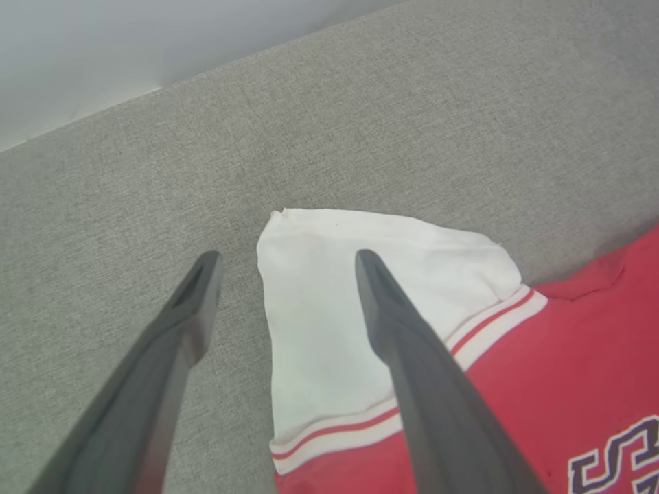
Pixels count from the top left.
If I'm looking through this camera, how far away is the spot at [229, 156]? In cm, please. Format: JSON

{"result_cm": 21.0}

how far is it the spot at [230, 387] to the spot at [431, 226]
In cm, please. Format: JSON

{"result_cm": 14.7}

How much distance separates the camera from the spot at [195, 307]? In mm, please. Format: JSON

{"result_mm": 80}

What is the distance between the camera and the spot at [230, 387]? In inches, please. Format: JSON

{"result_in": 7.0}

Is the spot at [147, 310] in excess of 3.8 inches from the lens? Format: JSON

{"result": true}

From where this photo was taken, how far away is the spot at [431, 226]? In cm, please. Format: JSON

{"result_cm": 20.5}

